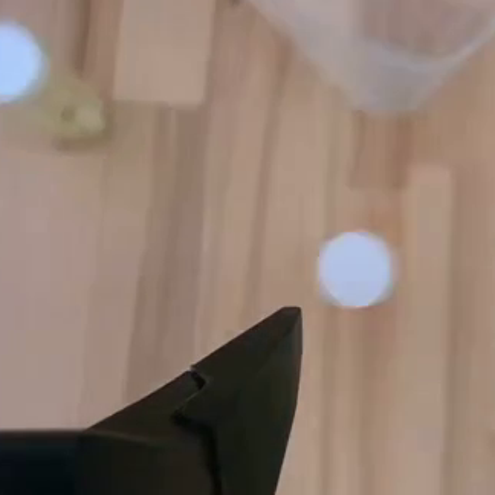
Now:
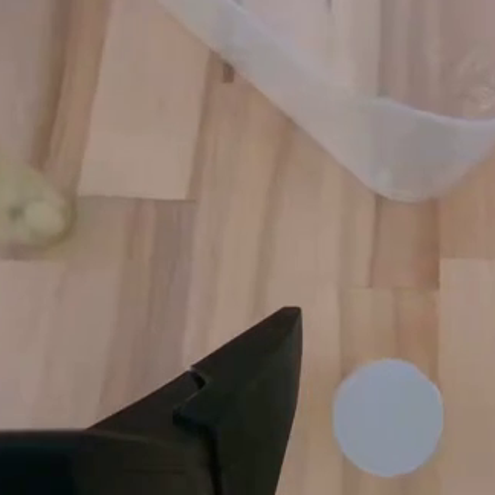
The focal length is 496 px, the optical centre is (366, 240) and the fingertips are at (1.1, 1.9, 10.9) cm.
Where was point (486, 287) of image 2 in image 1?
[445, 191]
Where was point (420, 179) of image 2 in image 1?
[393, 101]
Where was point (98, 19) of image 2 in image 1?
out of view
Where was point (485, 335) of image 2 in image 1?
[440, 232]
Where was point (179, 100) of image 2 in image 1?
[193, 19]
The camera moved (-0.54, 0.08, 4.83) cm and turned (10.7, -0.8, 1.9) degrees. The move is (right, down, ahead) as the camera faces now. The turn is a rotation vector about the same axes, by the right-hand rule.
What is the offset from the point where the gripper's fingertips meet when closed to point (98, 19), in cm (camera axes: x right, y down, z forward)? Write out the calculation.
Match in image 1: out of view, so can't triangulate
Estimated depth ≈ 20.9 cm
Right of the camera = (x - centre x) · depth / focal length = (98 - 366) · 20.9 / 496 = -11.3 cm
Down from the camera = (y - centre y) · depth / focal length = (19 - 240) · 20.9 / 496 = -9.3 cm
From the fingertips = (right, down, depth) - fingertips = (-11.3, -9.3, 20.9) - (1.1, 1.9, 10.9) = (-12.4, -11.2, 10.0) cm
Between the fingers? no
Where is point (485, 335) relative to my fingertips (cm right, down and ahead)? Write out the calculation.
Match in image 1: (440, 232)
Lens distortion: small
Without the rotation = (440, 232) rotated by (-10.7, 0.8, -1.9) degrees = (449, 323)
Disparity in x = 449 - 485 = -36 px
Pixels from centre = 449 - 366 = 83 px
Depth = (focal length · move right - pixels from centre · move ahead) / disparity = (496 · (-0.54) - 83 · 4.83) / (-36) = (-267.84 - 400.89) / (-36) = -668.73 / (-36) = 18.6 cm
Right of the camera = (x - centre x) · depth / focal length = (485 - 366) · 18.6 / 496 = 4.5 cm
Down from the camera = (y - centre y) · depth / focal length = (335 - 240) · 18.6 / 496 = 3.6 cm
From the fingertips = (right, down, depth) - fingertips = (4.5, 3.6, 18.6) - (1.1, 1.9, 10.9) = (3.4, 1.7, 7.7) cm
Between the fingers? no
